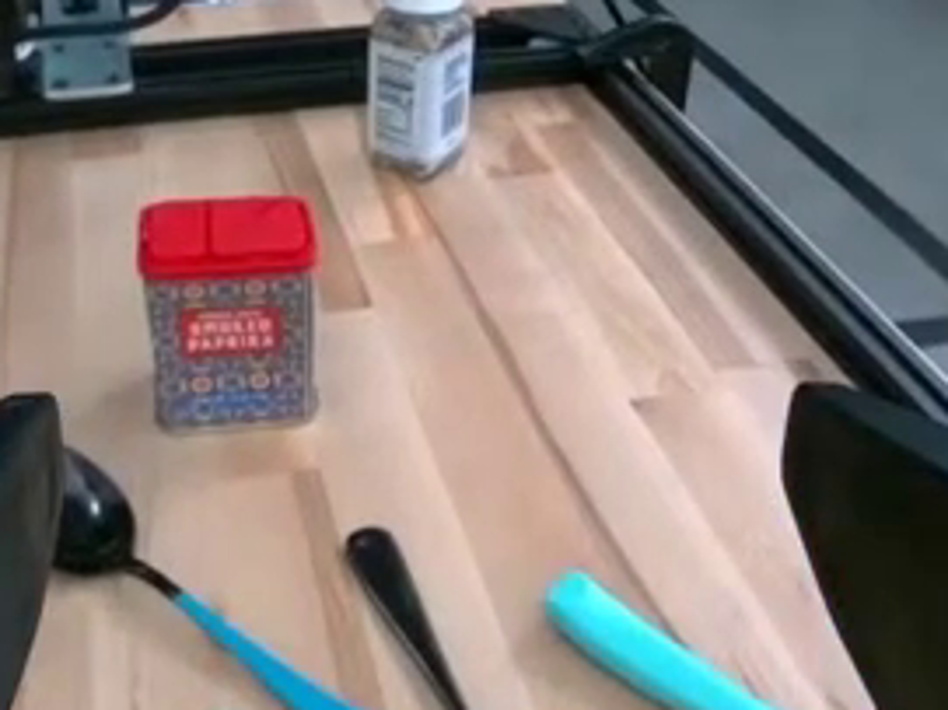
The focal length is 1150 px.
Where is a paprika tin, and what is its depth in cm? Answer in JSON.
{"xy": [229, 250], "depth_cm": 41.4}
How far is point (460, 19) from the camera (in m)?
0.58
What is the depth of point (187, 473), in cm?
43.3
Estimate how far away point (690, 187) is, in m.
0.60
